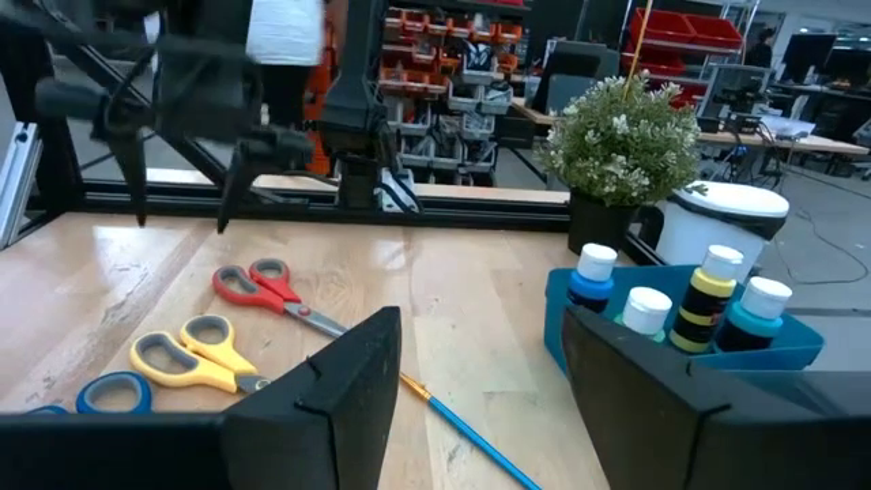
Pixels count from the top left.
### Should a rope on the blue bin at (x=791, y=354) be pulled leftwards to centre it in the frame?
yes

### Suppose the scissors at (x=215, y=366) is moved to where the plant now sits. Which way does it go in the image, right or left?
right

### If the true camera distance of the scissors were mistakenly recorded as the distance of the plant, would the recorded value for the plant be too low or too high?
too low

### If a text caption were centered exactly between the scissors and the plant, on which side of the caption would the plant be: right or left?
right

### Of left or right, which half of the picture lacks the part of the blue bin at (x=791, y=354)?
left

